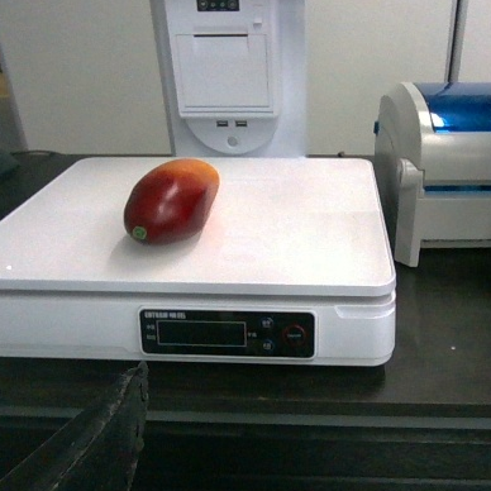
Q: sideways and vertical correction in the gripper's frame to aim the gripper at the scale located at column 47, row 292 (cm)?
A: left: 20.7, down: 14.1
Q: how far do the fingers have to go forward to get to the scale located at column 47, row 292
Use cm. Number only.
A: 24.7
